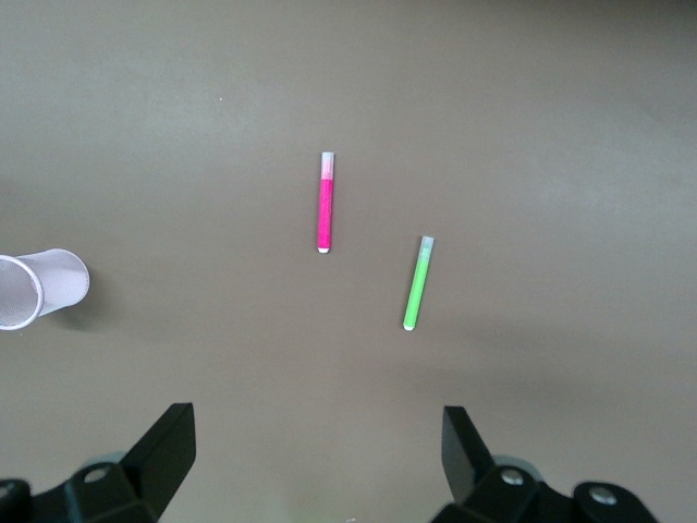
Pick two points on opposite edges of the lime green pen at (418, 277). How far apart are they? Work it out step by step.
Physical size ≈ 13.2 cm
Opposite edges: (407, 330), (428, 237)
Apparent size = √((428 - 407)² + (330 - 237)²) = 95 px
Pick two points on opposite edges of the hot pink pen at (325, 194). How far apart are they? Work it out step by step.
Physical size ≈ 13.2 cm
Opposite edges: (323, 253), (327, 153)
Apparent size = √((327 - 323)² + (253 - 153)²) = 100 px
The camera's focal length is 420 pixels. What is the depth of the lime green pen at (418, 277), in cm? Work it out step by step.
Depth = focal length · physical size / apparent size = 420 · 13.2 / 95 = 58.4 cm
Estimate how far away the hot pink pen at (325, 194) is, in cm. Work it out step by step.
Depth = focal length · physical size / apparent size = 420 · 13.2 / 100 = 55.4 cm
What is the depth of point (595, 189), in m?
0.56
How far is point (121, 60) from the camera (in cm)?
54.4
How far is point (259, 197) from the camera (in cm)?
56.9
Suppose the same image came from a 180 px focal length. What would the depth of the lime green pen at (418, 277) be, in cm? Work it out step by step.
Depth = focal length · physical size / apparent size = 180 · 13.2 / 95 = 25.0 cm
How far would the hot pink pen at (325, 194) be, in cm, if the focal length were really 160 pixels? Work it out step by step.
Depth = focal length · physical size / apparent size = 160 · 13.2 / 100 = 21.1 cm
